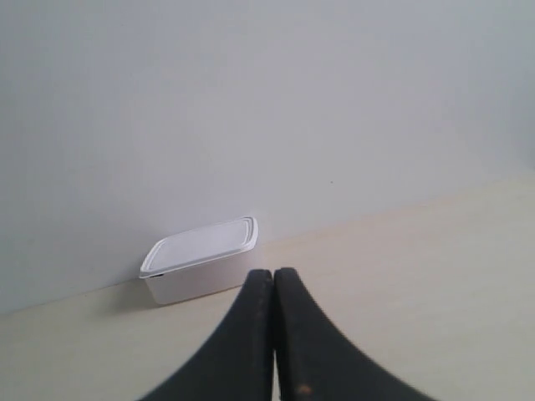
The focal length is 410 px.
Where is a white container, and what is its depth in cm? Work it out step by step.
Location: (209, 259)
Edge pixels: (139, 277), (254, 248)
Apparent span = sqrt((254 - 139)^2 + (277 - 248)^2) = 119 px
Physical span: about 17.8 cm
Distance = focal length * physical span / apparent span = 410 * 17.8 / 119 = 61.3 cm
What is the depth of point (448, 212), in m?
0.658
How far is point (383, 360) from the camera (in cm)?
40.9
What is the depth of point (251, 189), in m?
0.705
